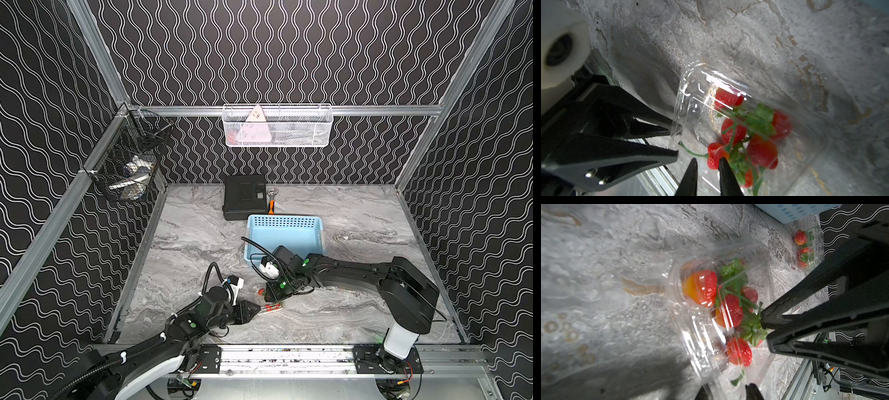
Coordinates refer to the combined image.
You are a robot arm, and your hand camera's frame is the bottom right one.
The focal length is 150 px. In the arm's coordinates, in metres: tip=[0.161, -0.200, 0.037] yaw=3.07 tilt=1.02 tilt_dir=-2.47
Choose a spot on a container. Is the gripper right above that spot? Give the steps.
Container: at (695, 332)
Spot straight below the gripper: (699, 385)
Offset right in the image ≈ -0.008 m
Offset up in the image ≈ 0.038 m
Image right, in the arm's axes = (cos(yaw), sin(yaw)) = (cos(3.07), sin(3.07)) = (-0.997, 0.072)
Image up, in the arm's axes = (-sin(yaw), cos(yaw)) = (-0.072, -0.997)
Move = offset right * image right + offset up * image up = -0.008 * (-0.997, 0.072) + 0.038 * (-0.072, -0.997) = (0.005, -0.038) m
New position = tip + move = (0.161, -0.200) + (0.005, -0.038) = (0.166, -0.238) m
Length of the move = sqrt(0.005^2 + (-0.038)^2) = 0.038 m
Lined up (within 0.02 m)? 0.038 >= 0.02, so no
